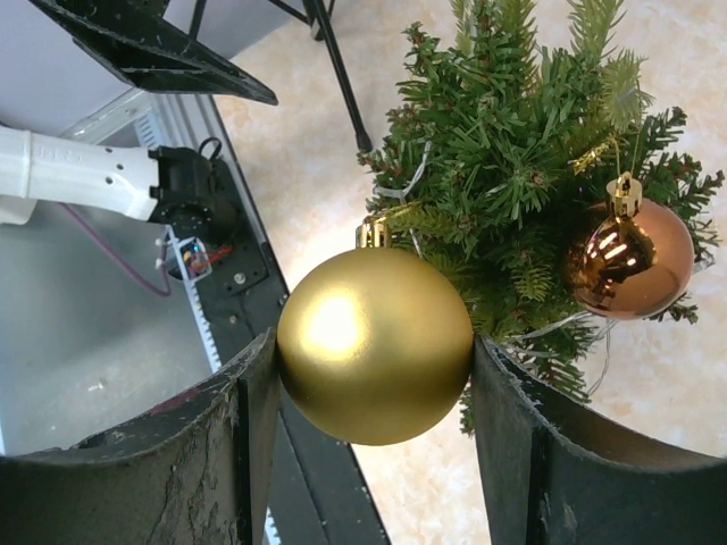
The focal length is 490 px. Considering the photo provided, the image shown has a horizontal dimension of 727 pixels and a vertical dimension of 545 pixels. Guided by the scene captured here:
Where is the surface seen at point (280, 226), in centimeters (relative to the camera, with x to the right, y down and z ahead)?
(-10.9, -6.1, 65.7)

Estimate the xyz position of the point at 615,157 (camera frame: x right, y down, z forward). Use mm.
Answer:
(92, -42, 174)

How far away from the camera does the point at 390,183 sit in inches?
10.32

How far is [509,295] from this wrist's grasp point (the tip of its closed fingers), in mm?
87

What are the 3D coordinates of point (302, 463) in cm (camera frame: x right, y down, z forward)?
(-6.9, 21.9, 56.5)

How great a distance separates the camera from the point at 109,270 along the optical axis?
0.729 meters

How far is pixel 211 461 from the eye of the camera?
0.259 feet

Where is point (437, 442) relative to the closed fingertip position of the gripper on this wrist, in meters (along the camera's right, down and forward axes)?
(0.076, 0.163, 0.378)

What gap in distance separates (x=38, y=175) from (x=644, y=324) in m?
0.615

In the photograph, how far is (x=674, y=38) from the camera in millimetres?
546

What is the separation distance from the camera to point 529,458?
0.266 feet

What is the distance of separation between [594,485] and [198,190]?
555 millimetres

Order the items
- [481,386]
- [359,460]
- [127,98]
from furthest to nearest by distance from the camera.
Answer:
[127,98] → [359,460] → [481,386]

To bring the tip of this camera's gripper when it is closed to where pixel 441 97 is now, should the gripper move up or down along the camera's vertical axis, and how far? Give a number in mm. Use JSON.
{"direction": "up", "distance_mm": 94}

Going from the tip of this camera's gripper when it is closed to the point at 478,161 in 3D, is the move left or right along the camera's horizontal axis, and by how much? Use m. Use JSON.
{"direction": "right", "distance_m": 0.040}

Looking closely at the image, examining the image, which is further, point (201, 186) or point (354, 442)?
point (201, 186)

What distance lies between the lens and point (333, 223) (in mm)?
633

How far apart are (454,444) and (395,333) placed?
442mm

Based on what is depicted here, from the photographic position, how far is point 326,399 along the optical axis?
12.6cm

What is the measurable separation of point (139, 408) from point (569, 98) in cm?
65.9

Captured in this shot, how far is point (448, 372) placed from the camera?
4.95 inches

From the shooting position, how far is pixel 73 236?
77.0 cm

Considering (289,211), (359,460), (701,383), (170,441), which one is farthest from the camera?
(289,211)

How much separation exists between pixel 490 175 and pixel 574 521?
0.151m

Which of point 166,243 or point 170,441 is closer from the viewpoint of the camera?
point 170,441

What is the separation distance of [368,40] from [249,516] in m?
0.695

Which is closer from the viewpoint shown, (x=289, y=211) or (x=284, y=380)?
(x=284, y=380)
